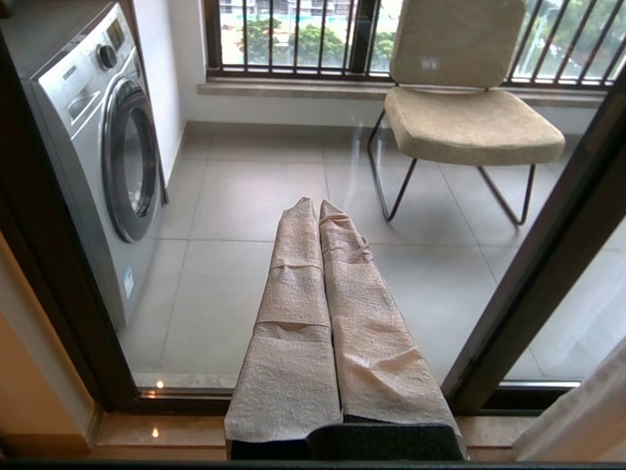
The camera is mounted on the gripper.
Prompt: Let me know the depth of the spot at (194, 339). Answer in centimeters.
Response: 129.3 centimeters

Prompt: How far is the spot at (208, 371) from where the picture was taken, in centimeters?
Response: 122.5 centimeters

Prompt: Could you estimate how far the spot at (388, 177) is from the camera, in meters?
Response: 1.927 meters

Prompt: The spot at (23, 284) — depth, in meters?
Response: 0.723 meters

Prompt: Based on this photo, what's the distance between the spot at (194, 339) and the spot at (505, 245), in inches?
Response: 47.0 inches

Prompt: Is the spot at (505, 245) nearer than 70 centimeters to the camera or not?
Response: No

